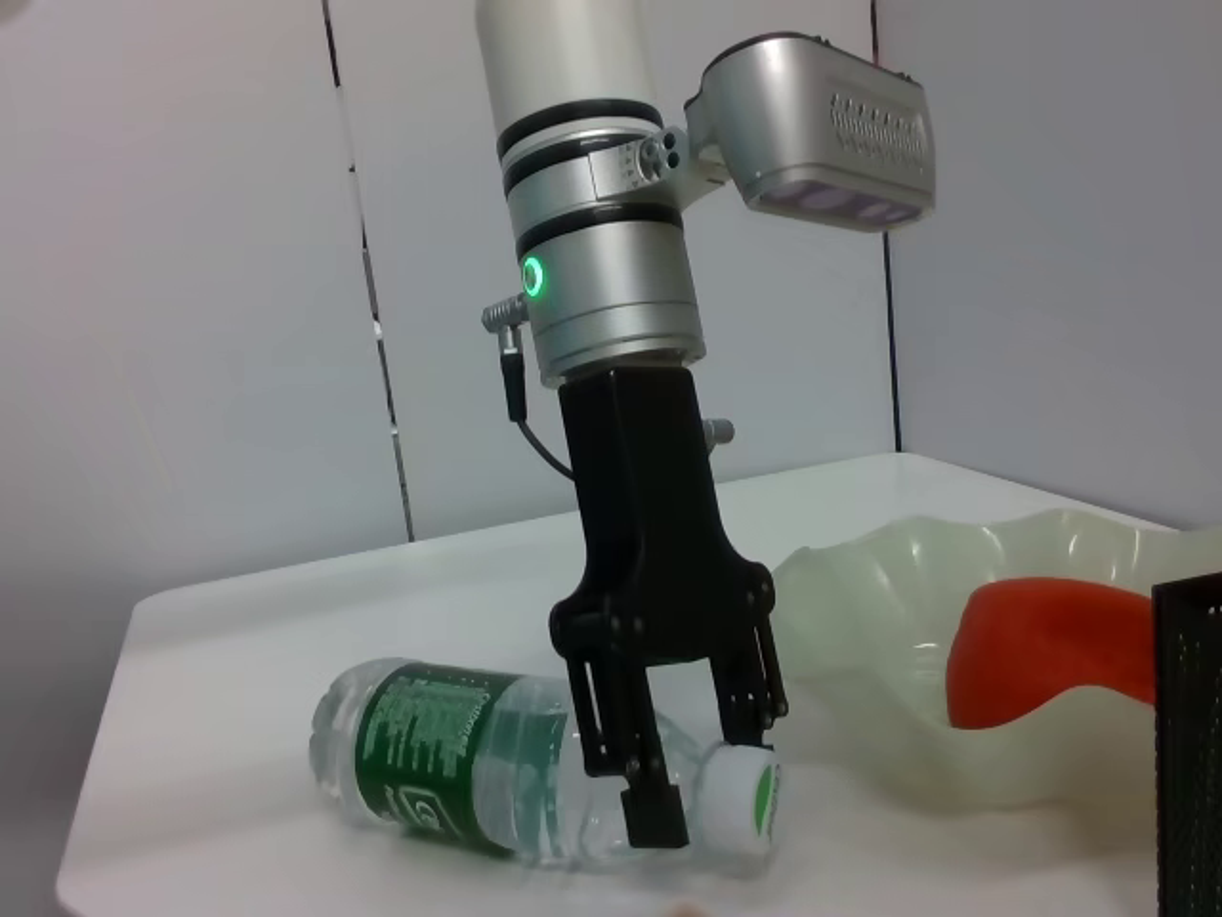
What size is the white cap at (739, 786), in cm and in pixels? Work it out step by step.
Physical size ≈ 3.3 cm
Endpoints: (730, 852), (745, 748)
Size in the image = √((745 − 730)² + (852 − 748)²) = 105 px
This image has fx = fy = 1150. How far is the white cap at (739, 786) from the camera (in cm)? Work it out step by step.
Depth = focal length × physical size ÷ size in the image = 1150 × 3.3 ÷ 105 = 36.1 cm
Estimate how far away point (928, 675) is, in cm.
50.5
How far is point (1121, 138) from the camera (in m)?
0.683
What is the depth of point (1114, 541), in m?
0.531
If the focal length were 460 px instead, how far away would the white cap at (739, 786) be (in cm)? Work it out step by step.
Depth = focal length × physical size ÷ size in the image = 460 × 3.3 ÷ 105 = 14.5 cm
